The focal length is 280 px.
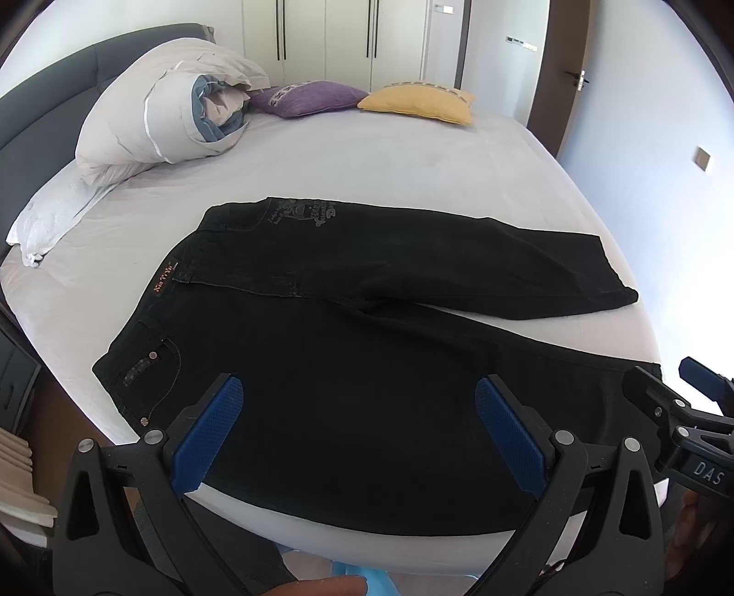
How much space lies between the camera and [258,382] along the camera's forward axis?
250 millimetres

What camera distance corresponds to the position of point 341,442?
0.720 ft

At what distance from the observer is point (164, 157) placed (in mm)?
509

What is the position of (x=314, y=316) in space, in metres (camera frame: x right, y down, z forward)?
(-0.051, 0.015, 0.300)

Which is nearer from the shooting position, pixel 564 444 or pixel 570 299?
pixel 564 444

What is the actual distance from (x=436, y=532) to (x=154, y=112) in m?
0.84

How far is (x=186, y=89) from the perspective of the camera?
0.40 meters

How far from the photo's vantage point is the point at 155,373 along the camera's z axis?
243 mm

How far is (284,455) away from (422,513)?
12.5 centimetres

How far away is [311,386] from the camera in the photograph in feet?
0.82

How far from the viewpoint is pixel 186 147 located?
51.1cm

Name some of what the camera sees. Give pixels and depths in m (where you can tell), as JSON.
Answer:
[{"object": "white pillow", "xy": [55, 206]}, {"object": "yellow cushion", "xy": [418, 103], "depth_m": 0.752}, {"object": "rolled duvet", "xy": [169, 110], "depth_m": 0.415}, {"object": "purple cushion", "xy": [312, 96], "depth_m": 0.754}, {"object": "white bed", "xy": [367, 168], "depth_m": 0.551}]

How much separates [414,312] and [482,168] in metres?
0.47

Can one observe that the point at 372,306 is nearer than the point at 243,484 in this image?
No

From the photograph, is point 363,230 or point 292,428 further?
point 363,230

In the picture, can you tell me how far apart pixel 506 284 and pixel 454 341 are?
121 mm

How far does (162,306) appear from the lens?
29.6 cm

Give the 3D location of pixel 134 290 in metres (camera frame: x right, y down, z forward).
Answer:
(-0.361, -0.018, 0.348)
